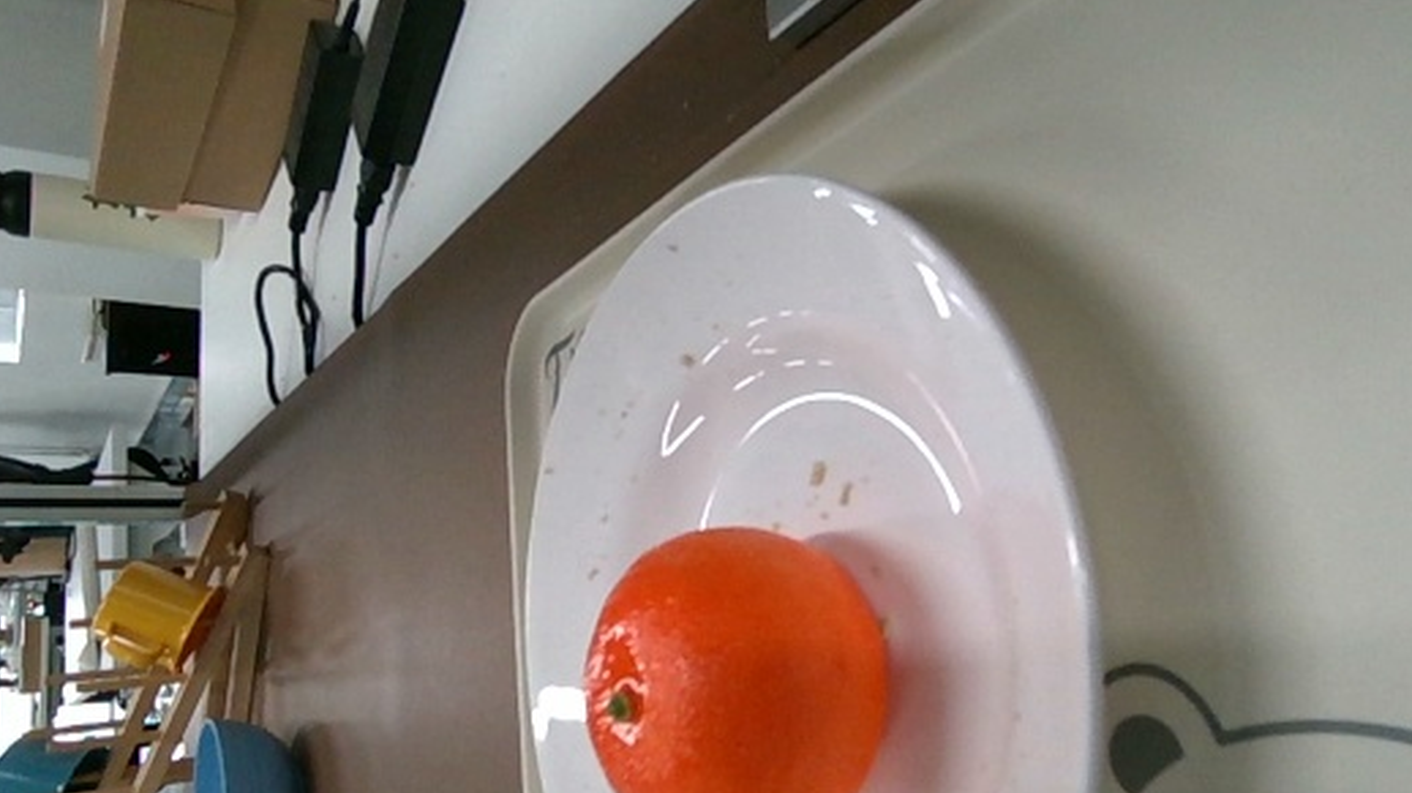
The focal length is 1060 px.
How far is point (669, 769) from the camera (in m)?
0.216
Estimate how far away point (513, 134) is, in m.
0.480
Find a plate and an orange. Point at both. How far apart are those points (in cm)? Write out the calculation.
Plate: pixel (791, 369), depth ≈ 26.8 cm
Orange: pixel (737, 649), depth ≈ 21.6 cm
Gap in the image plane ≈ 6.3 cm
Depth gap = 26.8 − 21.6 = 5.2 cm
Distance = √(gap in the image plane² + depth gap²) = √(6.3² + 5.2²) = 8.2 cm
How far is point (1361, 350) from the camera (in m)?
0.173
